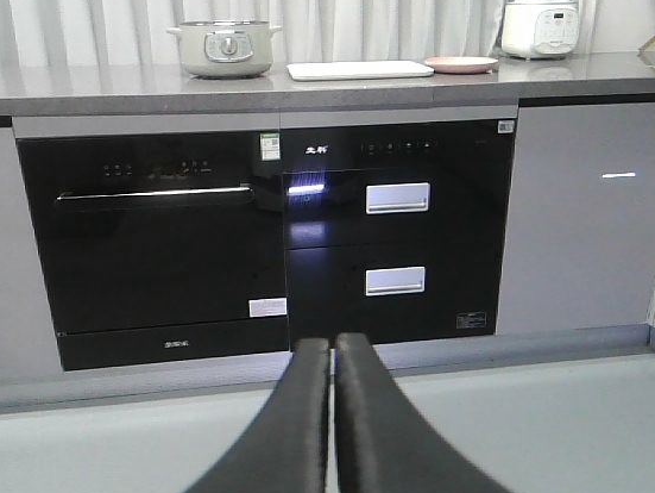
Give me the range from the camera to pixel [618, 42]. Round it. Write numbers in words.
Two hundred four centimetres.

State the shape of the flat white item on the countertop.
It is rectangular.

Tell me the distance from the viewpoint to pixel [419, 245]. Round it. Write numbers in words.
One hundred fifty-six centimetres.

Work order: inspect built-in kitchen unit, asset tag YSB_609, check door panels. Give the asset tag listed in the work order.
The asset tag is YSB_609.

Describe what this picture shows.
A kitchen counter with a pot, a flat white tray, a pink plate and a white cooker on top stands above glossy black built-in appliance fronts, with dark gripper fingers at the bottom of the view.

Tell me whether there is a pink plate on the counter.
Yes, there is.

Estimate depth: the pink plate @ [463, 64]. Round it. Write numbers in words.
One hundred fifty-four centimetres.

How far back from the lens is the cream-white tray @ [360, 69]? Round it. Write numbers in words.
One hundred sixty-three centimetres.

